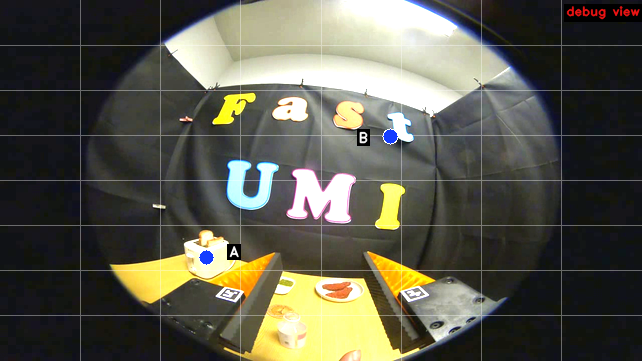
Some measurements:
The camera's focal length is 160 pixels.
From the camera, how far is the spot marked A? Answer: 442mm
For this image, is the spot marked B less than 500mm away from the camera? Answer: Nope
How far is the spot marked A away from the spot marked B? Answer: 1223mm
